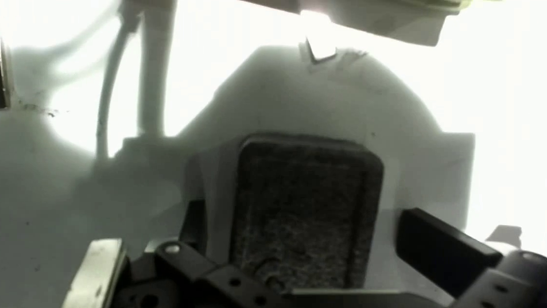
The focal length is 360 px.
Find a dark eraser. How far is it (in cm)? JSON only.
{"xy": [305, 213], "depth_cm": 14.5}
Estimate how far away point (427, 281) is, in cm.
15.6
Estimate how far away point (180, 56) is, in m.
0.148
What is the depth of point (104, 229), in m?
0.170
